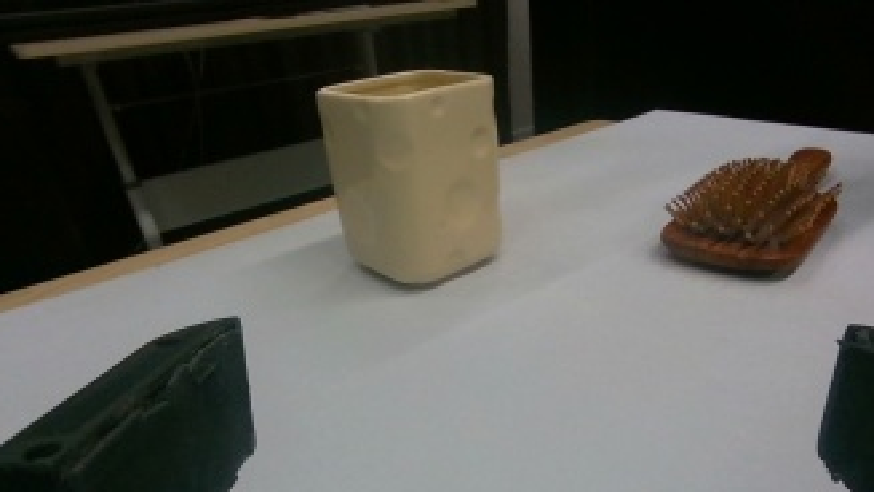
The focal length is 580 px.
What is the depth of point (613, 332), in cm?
29.4
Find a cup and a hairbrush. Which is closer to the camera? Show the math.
Cup: at (412, 172), depth ≈ 31.0 cm
Hairbrush: at (755, 212), depth ≈ 34.2 cm
Compare the depths: 31.0 < 34.2
Answer: cup
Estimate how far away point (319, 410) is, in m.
0.257
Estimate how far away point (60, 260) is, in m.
1.499
